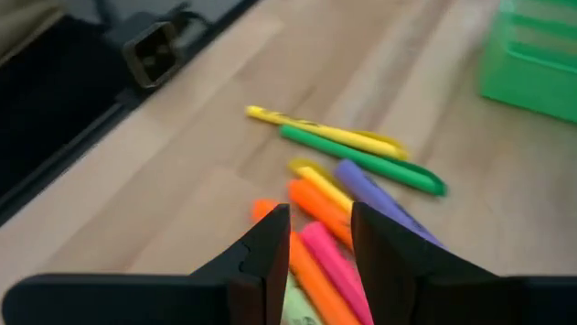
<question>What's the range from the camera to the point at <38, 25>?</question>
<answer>Around 44 centimetres.</answer>
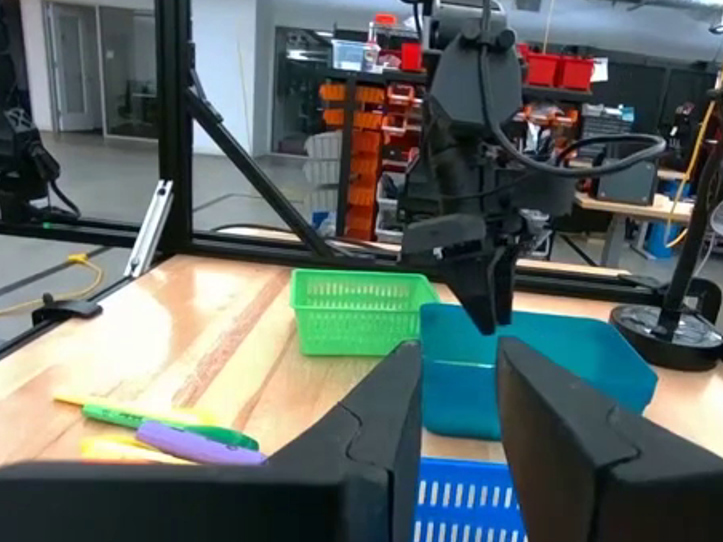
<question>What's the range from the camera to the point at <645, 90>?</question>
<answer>Around 379 centimetres.</answer>
